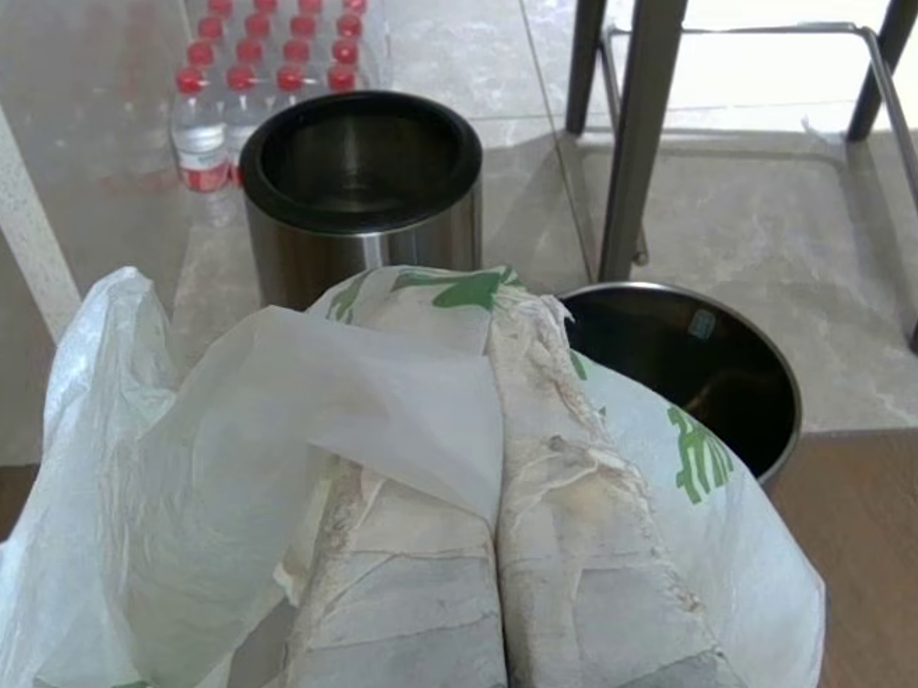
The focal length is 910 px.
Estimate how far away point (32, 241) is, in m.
0.746
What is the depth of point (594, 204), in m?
1.194
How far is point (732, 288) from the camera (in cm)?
107.4
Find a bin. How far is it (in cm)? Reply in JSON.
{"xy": [361, 164], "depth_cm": 82.9}
